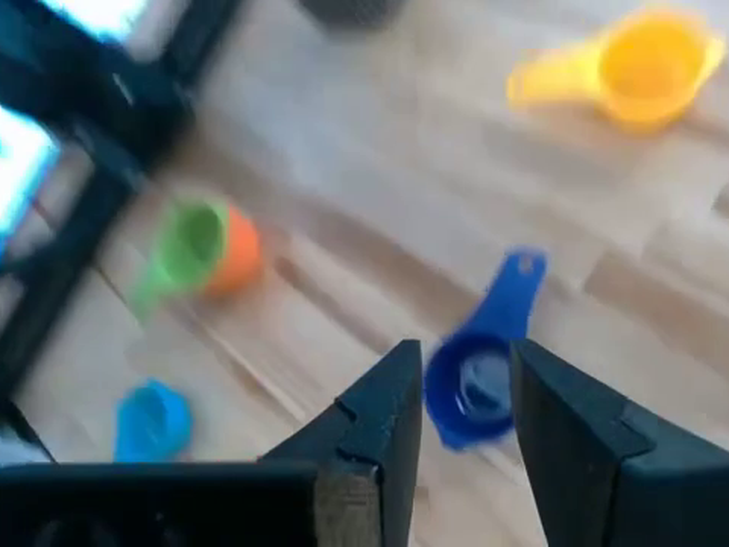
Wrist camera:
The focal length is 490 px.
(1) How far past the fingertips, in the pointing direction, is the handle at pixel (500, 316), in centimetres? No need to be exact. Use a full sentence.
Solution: The remaining forward travel before the fingers are even with the handle at pixel (500, 316) is 22 centimeters.
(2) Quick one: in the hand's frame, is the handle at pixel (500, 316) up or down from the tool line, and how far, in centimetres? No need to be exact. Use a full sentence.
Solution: In the gripper frame, the vertical correction needed to align with the handle at pixel (500, 316) is 9 centimeters down.
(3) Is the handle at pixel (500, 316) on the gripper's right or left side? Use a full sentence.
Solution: To grasp the handle at pixel (500, 316), the jaws have to slide right.
